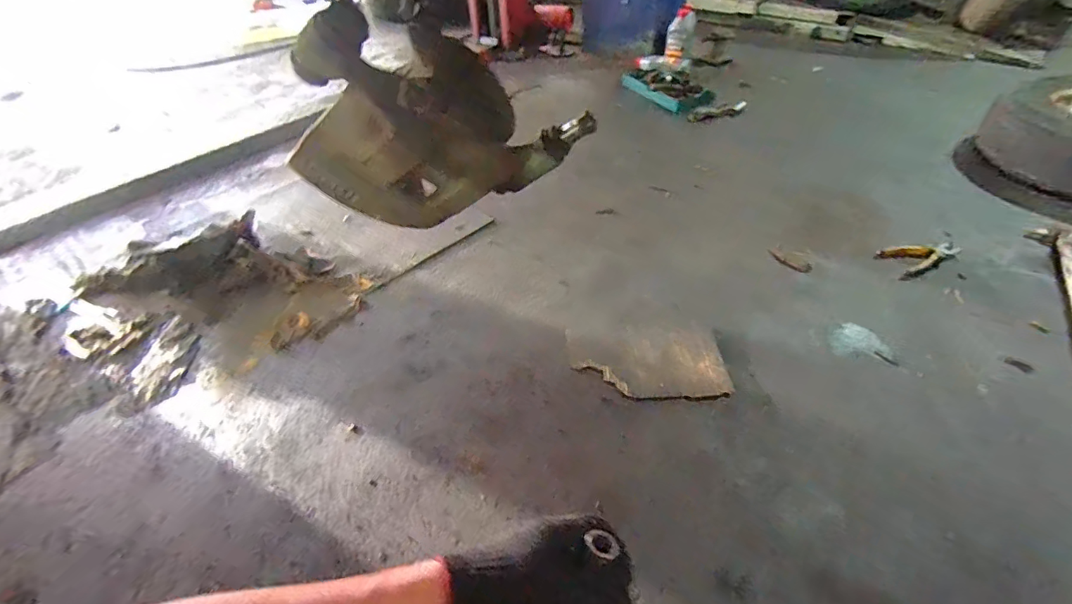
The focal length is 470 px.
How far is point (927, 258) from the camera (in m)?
1.17
